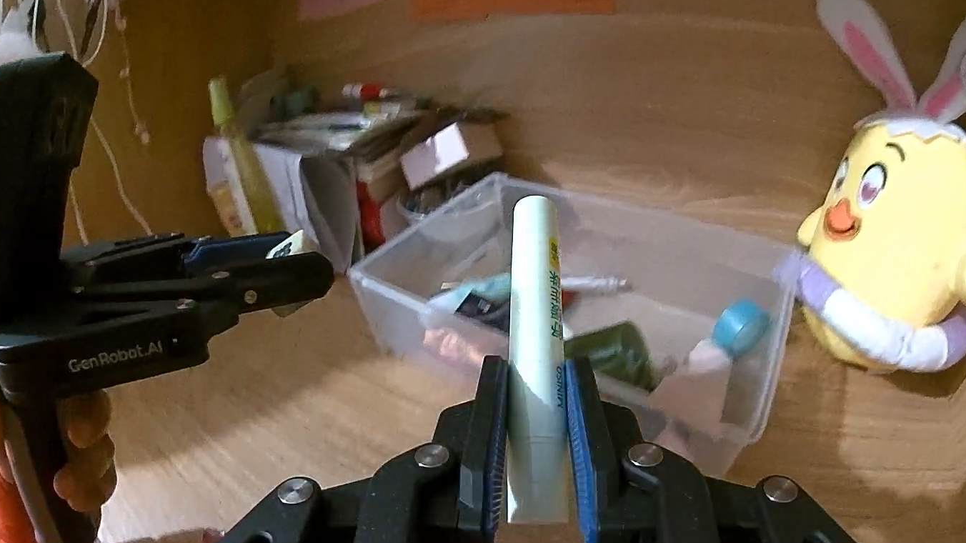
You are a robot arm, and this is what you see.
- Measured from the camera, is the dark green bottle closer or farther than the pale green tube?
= farther
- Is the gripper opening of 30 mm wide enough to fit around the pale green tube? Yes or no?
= yes
